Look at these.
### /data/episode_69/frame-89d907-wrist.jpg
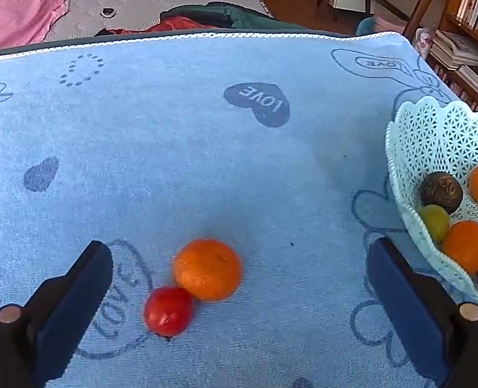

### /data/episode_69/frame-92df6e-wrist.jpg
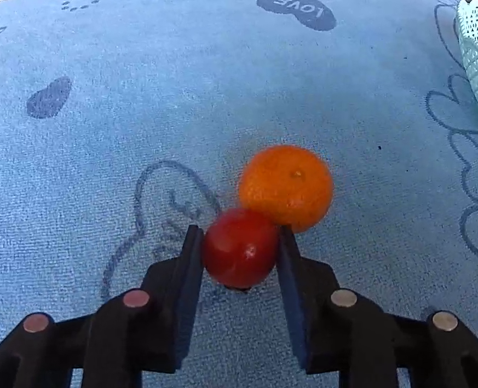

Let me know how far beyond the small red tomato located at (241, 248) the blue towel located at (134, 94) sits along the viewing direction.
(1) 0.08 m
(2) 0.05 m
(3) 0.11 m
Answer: (1) 0.08 m
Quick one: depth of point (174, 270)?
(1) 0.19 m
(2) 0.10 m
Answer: (2) 0.10 m
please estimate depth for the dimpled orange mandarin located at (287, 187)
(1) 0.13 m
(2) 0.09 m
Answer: (1) 0.13 m
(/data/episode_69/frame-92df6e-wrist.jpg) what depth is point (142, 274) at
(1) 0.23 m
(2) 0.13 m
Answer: (2) 0.13 m
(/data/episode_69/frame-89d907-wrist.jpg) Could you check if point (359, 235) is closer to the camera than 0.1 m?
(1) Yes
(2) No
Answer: (2) No
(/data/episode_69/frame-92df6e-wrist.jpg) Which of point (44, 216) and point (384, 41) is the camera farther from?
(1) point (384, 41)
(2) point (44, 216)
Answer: (1) point (384, 41)
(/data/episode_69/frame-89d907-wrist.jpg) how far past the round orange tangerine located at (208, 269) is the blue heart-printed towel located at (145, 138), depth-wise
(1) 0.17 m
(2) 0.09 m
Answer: (2) 0.09 m
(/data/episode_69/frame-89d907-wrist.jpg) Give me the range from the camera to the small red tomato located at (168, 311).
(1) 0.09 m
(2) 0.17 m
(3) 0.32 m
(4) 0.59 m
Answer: (2) 0.17 m
